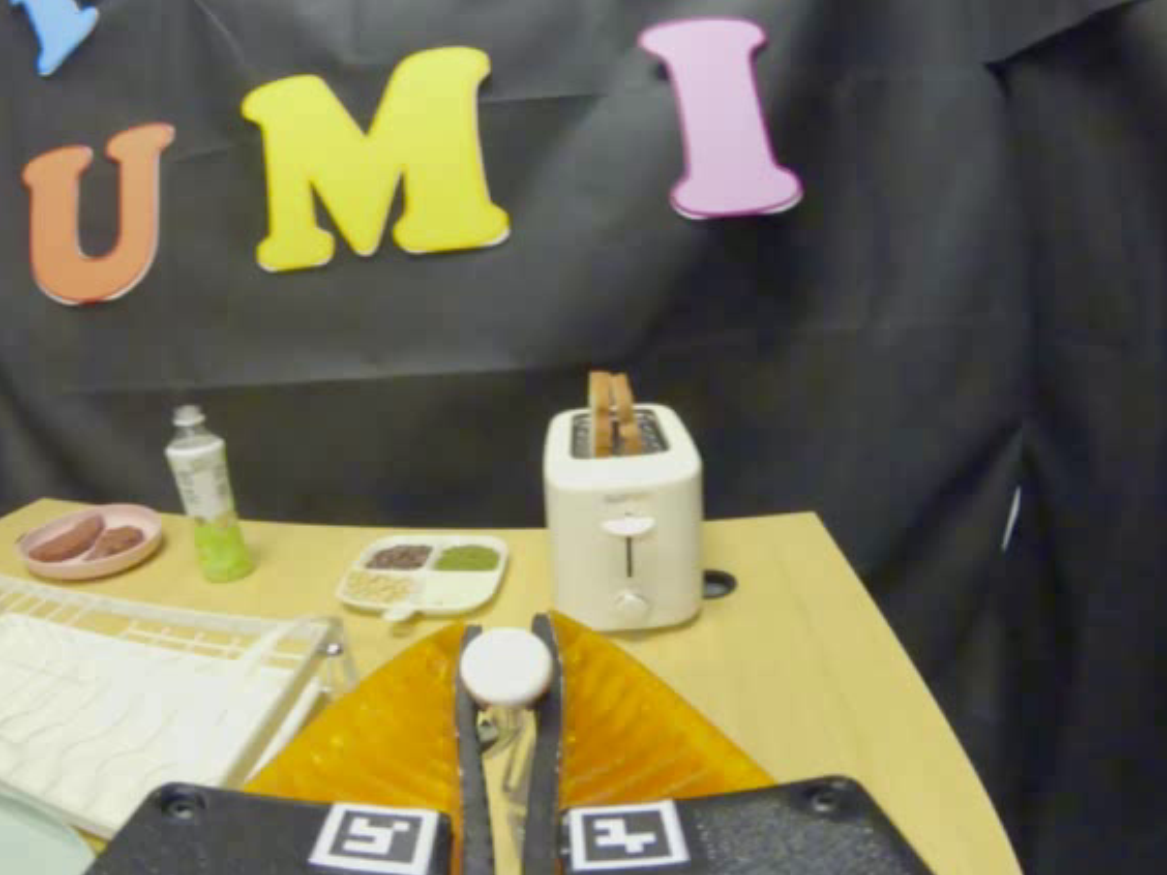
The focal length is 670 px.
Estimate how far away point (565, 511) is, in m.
0.498
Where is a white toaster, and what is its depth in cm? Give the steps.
Pixel: (625, 497)
Opposite edges: (548, 522), (703, 513)
Apparent size = sqrt((703 - 548)**2 + (522 - 513)**2) = 155 px
True size ~ 11.9 cm
Distance from the camera = focal length * true size / apparent size = 670 * 11.9 / 155 = 51.4 cm
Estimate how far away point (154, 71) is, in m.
0.819
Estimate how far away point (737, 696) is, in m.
0.388
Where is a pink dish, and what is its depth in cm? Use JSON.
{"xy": [83, 565], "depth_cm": 60.1}
